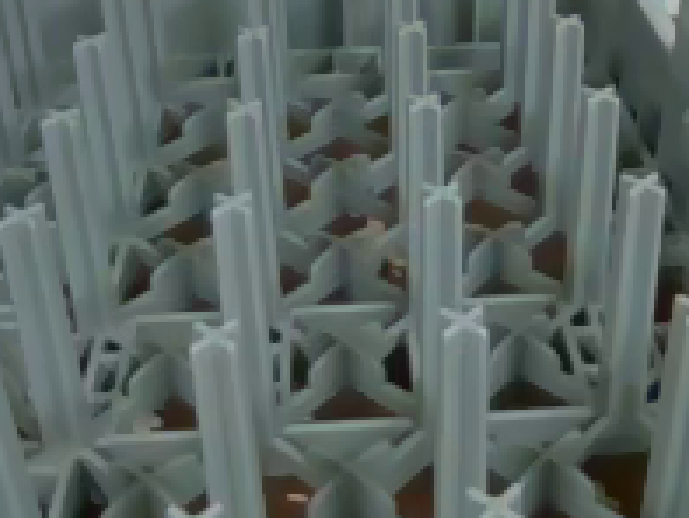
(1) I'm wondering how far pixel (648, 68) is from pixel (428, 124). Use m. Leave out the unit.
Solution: 0.108
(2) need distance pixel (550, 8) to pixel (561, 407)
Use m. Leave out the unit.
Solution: 0.199
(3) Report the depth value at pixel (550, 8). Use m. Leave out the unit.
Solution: 0.470
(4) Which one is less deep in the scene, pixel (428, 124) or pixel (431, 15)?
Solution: pixel (428, 124)
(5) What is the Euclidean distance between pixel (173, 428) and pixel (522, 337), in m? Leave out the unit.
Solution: 0.110
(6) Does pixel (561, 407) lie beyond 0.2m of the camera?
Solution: Yes
